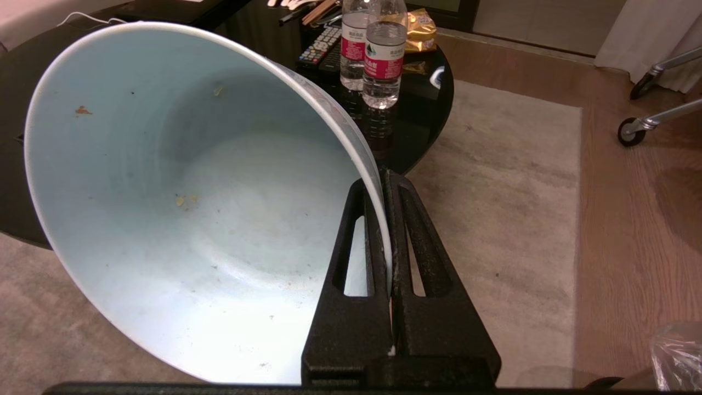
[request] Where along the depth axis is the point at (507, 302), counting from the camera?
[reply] 853 millimeters, roughly.
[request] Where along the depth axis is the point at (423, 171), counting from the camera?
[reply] 1155 millimeters, roughly.
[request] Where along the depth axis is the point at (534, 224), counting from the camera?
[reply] 1010 millimeters, roughly.
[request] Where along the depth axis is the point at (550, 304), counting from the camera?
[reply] 852 millimeters, roughly.
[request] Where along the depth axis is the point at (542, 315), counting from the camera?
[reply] 832 millimeters, roughly.
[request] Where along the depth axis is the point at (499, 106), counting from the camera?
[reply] 1401 millimeters, roughly.
